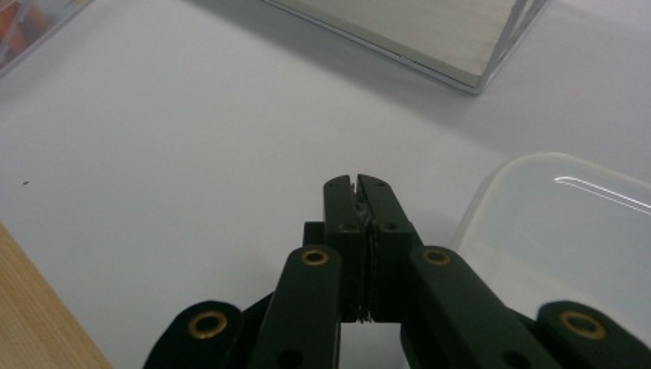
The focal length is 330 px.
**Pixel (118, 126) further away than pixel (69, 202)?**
yes

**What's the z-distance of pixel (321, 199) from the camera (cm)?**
about 19.9cm

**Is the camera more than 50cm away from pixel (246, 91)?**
no

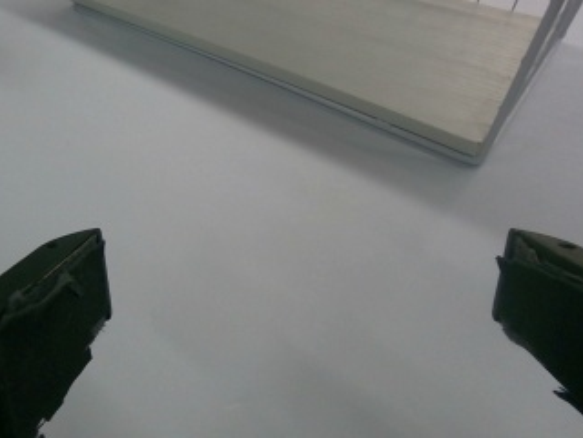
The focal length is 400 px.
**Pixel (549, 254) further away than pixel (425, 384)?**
no

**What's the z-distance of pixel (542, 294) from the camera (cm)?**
about 7.9cm

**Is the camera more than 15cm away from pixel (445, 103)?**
yes

